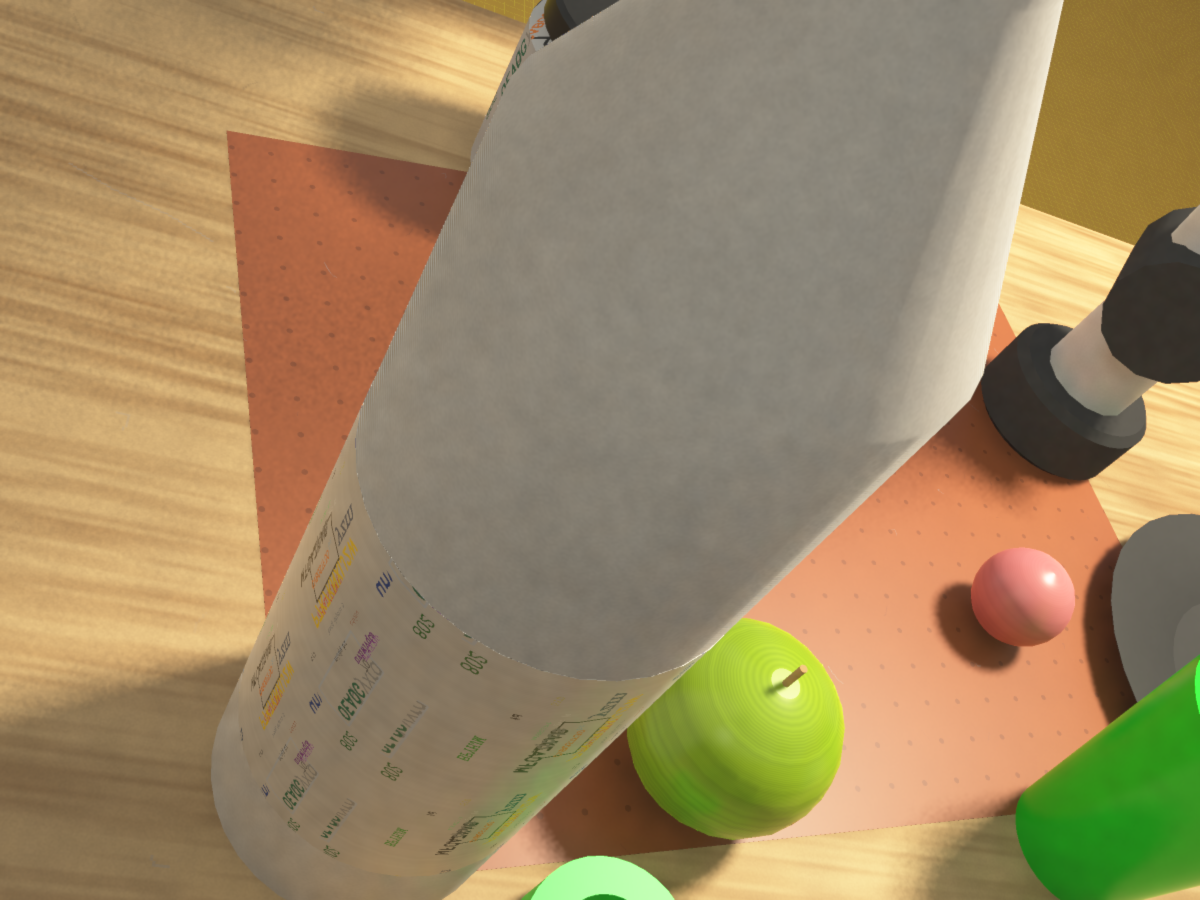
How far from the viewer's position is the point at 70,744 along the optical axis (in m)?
0.33

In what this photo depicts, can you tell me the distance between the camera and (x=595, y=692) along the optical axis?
23.0 centimetres

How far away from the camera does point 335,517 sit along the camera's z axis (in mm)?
242

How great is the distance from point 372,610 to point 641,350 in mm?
96

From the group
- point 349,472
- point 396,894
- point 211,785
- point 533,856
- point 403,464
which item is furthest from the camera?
point 533,856

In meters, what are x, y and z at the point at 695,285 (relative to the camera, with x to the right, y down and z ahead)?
(0.012, -0.022, 0.160)

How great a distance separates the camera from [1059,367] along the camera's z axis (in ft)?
1.88

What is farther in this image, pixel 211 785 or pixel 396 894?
pixel 211 785

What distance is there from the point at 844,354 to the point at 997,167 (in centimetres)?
3.1

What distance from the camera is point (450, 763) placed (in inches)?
10.02

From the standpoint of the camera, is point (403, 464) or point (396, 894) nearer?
point (403, 464)

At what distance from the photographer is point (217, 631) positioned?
14.48 inches

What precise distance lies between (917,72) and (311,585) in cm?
16.3

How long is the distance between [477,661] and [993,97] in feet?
0.43

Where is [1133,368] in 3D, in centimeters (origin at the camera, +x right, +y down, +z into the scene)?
(23.3, -3.6, 53.6)

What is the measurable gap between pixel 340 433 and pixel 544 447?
25.9 centimetres

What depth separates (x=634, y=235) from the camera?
162 mm

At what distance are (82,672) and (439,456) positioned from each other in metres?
0.20

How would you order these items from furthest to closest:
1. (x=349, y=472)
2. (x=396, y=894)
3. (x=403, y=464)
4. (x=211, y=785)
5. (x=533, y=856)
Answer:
(x=533, y=856)
(x=211, y=785)
(x=396, y=894)
(x=349, y=472)
(x=403, y=464)

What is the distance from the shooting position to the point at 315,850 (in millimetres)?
304

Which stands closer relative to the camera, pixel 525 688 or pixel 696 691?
pixel 525 688

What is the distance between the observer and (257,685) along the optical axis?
29.6 cm

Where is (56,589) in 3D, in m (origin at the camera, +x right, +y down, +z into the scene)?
(-0.157, 0.040, 0.355)
